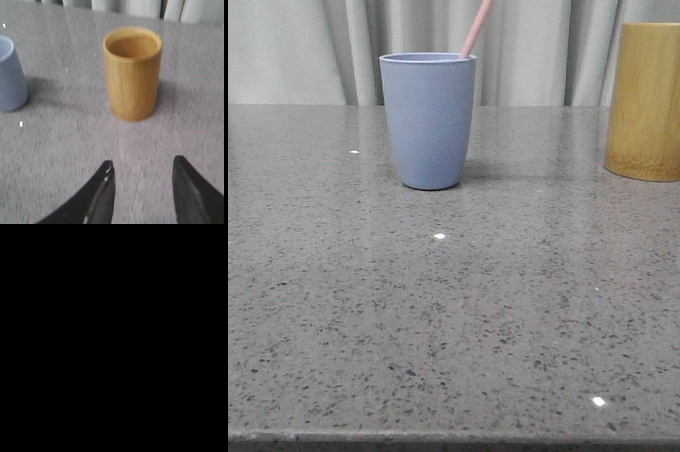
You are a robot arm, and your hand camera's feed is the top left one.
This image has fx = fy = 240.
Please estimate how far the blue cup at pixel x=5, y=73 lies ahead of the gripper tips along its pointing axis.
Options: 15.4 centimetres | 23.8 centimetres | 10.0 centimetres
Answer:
23.8 centimetres
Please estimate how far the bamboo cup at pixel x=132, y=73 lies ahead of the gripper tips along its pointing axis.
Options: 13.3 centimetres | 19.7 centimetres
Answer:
19.7 centimetres
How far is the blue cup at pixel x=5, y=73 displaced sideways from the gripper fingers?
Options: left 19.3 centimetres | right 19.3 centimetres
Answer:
left 19.3 centimetres
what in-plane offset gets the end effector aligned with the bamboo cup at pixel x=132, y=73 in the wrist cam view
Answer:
left 1.4 centimetres, then up 1.1 centimetres
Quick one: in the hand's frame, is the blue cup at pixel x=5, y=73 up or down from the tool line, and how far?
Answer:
up 0.3 centimetres
